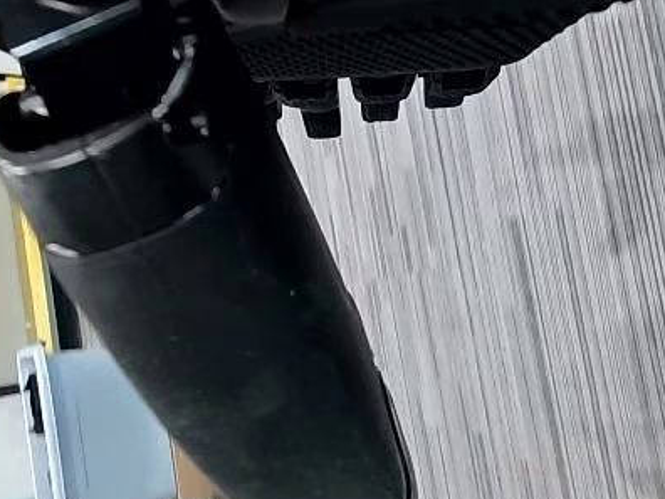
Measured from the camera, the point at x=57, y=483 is 1.14 metres away.
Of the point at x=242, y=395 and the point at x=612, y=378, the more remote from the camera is the point at x=612, y=378.
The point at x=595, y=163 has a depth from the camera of 0.64 metres.
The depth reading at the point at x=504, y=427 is 0.76 metres.
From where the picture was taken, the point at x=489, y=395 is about 0.77 metres away.
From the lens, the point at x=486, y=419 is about 0.78 metres away.
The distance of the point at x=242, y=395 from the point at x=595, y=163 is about 0.67 metres.
